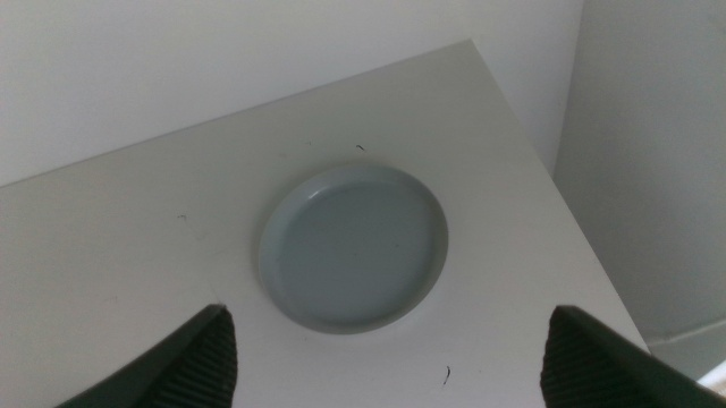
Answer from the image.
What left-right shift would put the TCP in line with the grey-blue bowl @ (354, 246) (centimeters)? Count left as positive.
1.4

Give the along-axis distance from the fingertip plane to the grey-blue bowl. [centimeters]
35.7

